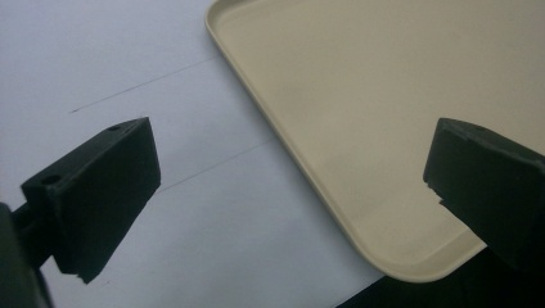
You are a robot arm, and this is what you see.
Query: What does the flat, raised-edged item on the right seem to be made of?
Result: Smooth plastic, it seems
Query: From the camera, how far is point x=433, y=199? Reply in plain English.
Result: Its depth is about 17.4cm.
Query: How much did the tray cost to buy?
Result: The photo can't show what the tray cost.
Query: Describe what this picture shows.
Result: A beige tray with a raised rim and rounded corners lies on a white surface with faint lines, with dark gripper fingers at the left and right edges.
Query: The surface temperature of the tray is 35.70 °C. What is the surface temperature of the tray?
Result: 35.70 °C
